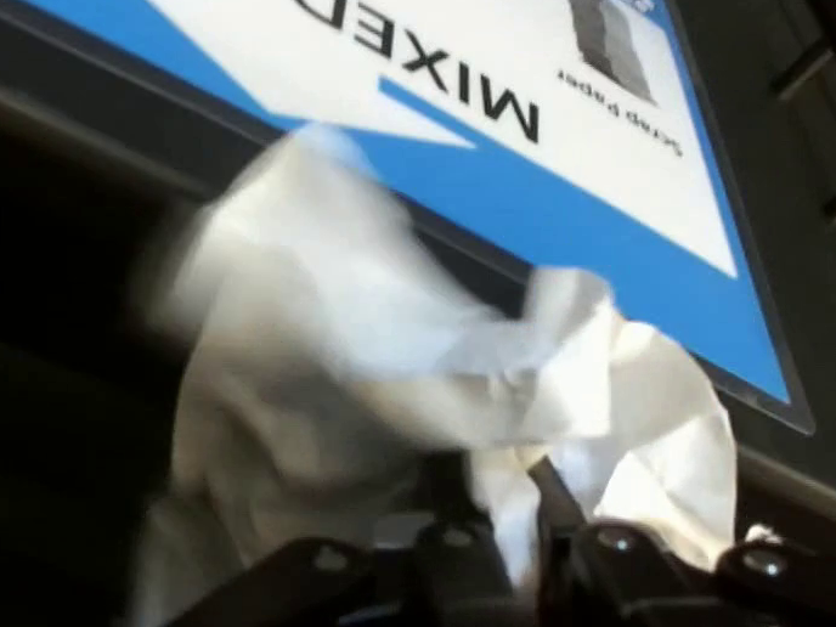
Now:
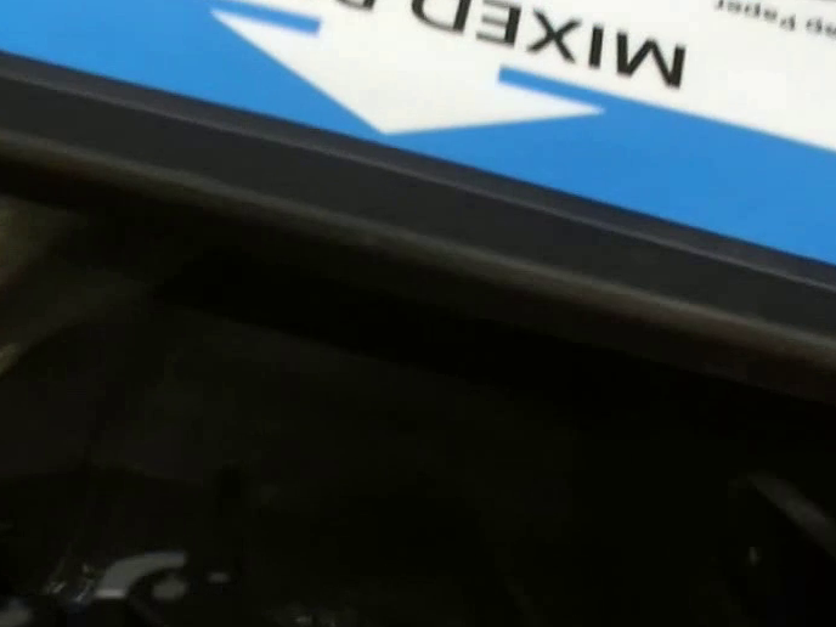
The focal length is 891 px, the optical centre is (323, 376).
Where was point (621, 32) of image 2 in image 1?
[484, 75]
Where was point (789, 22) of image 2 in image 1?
[614, 108]
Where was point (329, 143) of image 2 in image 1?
[206, 106]
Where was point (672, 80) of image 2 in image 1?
[530, 134]
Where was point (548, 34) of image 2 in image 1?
[421, 57]
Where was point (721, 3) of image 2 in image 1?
[561, 74]
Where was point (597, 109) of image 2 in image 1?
[470, 144]
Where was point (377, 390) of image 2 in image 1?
[84, 413]
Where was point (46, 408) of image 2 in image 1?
out of view
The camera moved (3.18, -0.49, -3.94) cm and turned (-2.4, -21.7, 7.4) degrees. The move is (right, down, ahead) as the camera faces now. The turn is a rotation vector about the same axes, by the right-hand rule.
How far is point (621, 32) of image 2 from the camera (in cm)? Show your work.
In image 1: (484, 75)
Lens distortion: small
With the camera's turn undone = (484, 75) rotated by (2.4, 21.7, -7.4) degrees = (830, -62)
Parallax in x = 830 − 621 = 209 px
Pixels from centre = 830 − 323 = 507 px
Depth = (focal length × move right − pixels from centre × move ahead) ÷ parallax = (891 × 3.18 − 507 × (-3.94)) ÷ 209 = (2833.38 − (-1997.58)) ÷ 209 = 4830.96 ÷ 209 = 23.1 cm
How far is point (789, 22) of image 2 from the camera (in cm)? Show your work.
In image 1: (614, 108)
Lens distortion: small
With the camera's turn undone = (614, 108) rotated by (2.4, 21.7, -7.4) degrees = (1019, -70)
Parallax in x = 1019 − 789 = 230 px
Pixels from centre = 1019 − 323 = 696 px
Depth = (focal length × move right − pixels from centre × move ahead) ÷ parallax = (891 × 3.18 − 696 × (-3.94)) ÷ 230 = (2833.38 − (-2742.24)) ÷ 230 = 5575.62 ÷ 230 = 24.2 cm
